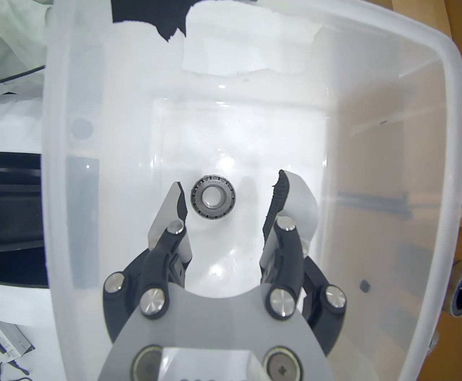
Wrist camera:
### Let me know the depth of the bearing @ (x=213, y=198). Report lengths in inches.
6.0

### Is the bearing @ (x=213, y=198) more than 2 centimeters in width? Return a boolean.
true

